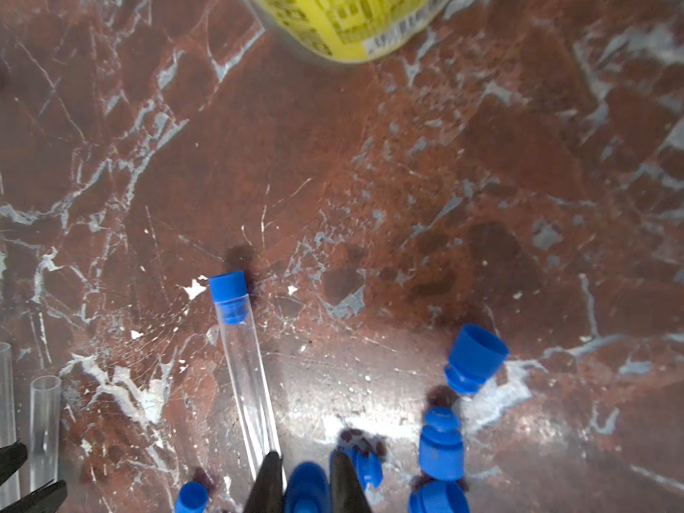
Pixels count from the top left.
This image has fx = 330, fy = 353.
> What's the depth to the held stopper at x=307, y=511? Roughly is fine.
about 7 centimetres
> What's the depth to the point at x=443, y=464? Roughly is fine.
about 12 centimetres
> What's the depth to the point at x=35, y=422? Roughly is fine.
about 21 centimetres
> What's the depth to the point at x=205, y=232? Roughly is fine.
about 15 centimetres
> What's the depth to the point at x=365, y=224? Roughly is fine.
about 13 centimetres
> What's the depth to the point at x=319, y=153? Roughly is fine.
about 13 centimetres
